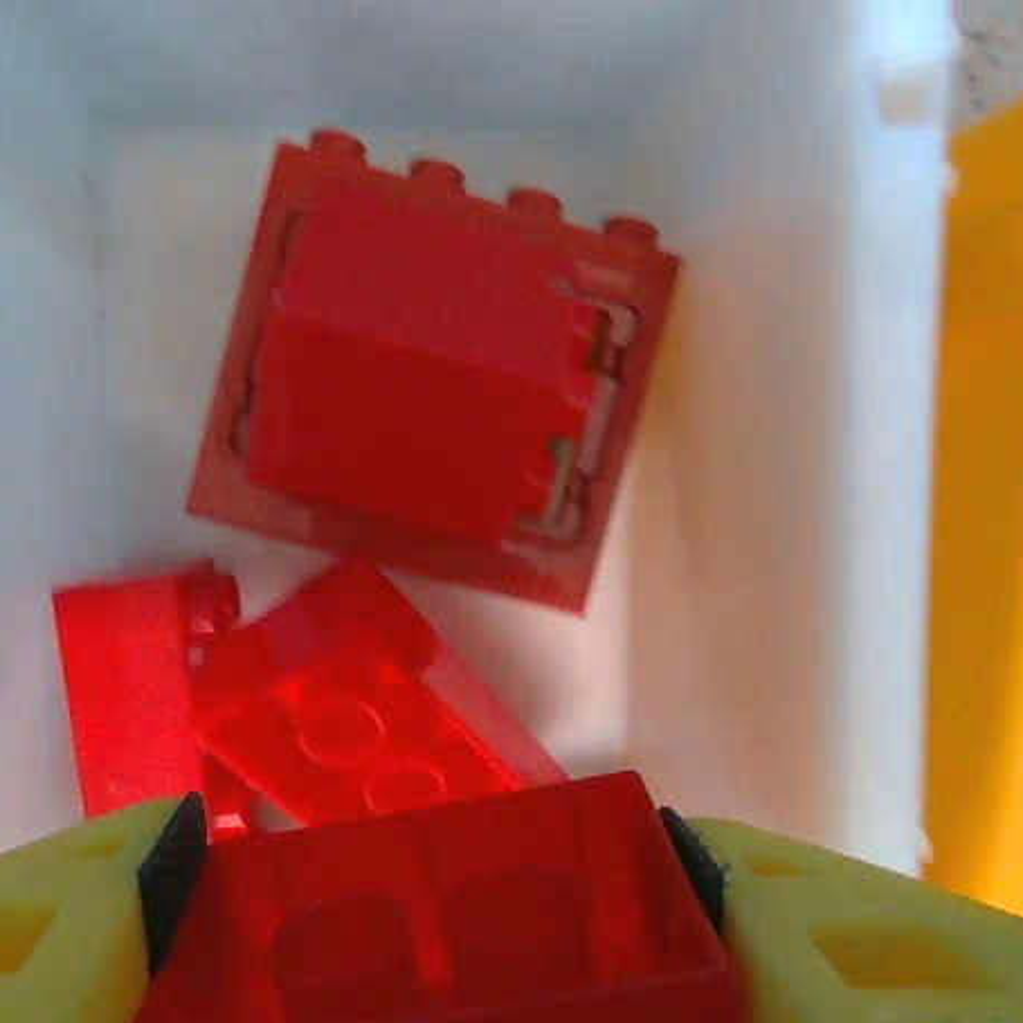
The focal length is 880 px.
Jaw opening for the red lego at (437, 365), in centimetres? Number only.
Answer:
6.1
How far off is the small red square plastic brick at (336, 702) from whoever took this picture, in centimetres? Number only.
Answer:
13.1
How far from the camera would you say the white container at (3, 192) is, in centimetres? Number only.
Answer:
11.7
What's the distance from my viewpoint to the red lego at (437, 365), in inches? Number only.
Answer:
4.4
